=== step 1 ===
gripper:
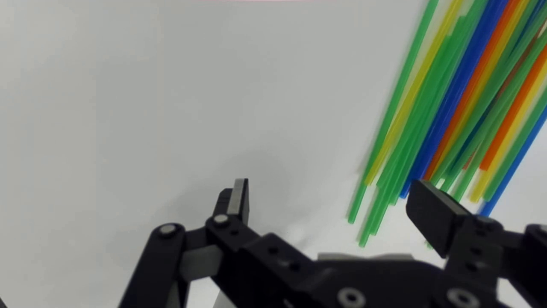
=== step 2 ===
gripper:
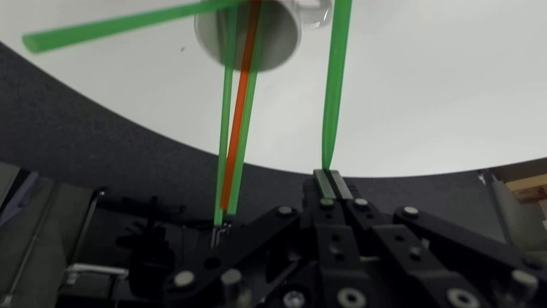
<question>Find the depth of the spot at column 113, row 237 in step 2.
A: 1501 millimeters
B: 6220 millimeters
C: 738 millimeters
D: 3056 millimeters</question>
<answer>D</answer>
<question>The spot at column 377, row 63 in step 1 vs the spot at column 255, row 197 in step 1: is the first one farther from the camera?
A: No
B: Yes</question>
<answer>A</answer>
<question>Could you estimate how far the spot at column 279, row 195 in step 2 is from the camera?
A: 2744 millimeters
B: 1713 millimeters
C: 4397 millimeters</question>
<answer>A</answer>
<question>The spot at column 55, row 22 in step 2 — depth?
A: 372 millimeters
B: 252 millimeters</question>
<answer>A</answer>
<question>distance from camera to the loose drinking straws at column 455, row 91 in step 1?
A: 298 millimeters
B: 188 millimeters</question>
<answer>A</answer>
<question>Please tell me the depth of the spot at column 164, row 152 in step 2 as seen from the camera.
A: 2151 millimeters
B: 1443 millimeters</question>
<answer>A</answer>
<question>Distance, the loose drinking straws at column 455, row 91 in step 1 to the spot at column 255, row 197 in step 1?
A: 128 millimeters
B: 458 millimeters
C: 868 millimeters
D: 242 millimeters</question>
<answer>D</answer>
